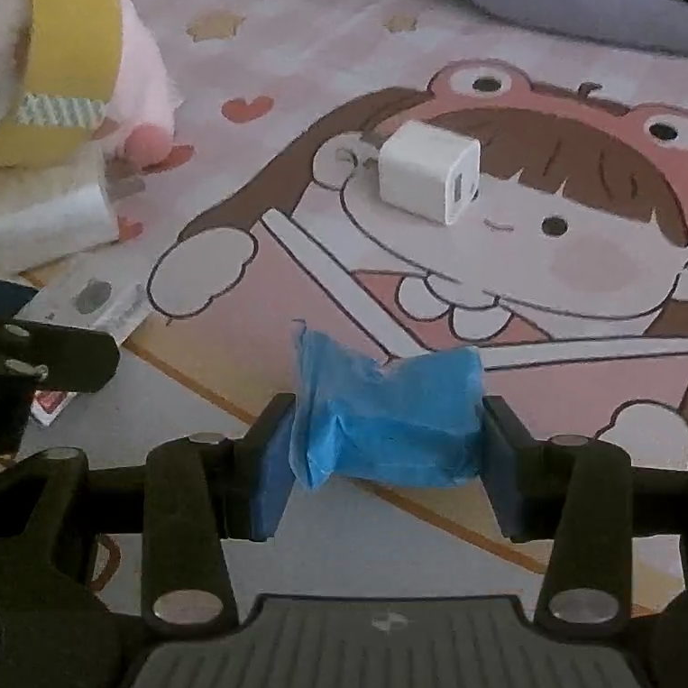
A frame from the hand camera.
In this shot, the vertical image direction of the white charger cube at [429, 174] with respect to the crumpled blue wad at [385, 414] is up.
The crumpled blue wad at [385, 414], as compared with the pink plush toy at [141, 67], is found further to the right in the image.
Relative to the white charger cube at [429, 174], the pink plush toy at [141, 67] is, in the camera's directions, 116mm left, 49mm up and 25mm forward.
the depth move for the crumpled blue wad at [385, 414] to reach the white charger cube at [429, 174], relative to the camera, is farther
